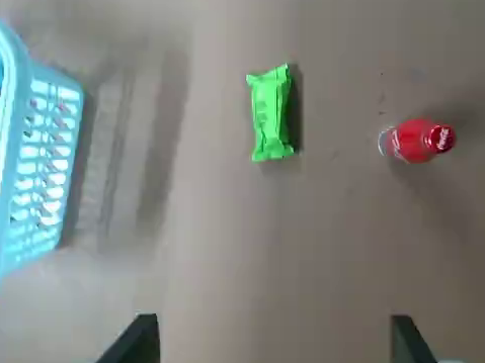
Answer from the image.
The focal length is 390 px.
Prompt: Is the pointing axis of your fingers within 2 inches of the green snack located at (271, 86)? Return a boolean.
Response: False

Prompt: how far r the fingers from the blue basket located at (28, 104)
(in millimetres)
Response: About 409 millimetres.

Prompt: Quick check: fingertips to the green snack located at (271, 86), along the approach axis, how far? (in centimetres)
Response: About 38.1 centimetres.

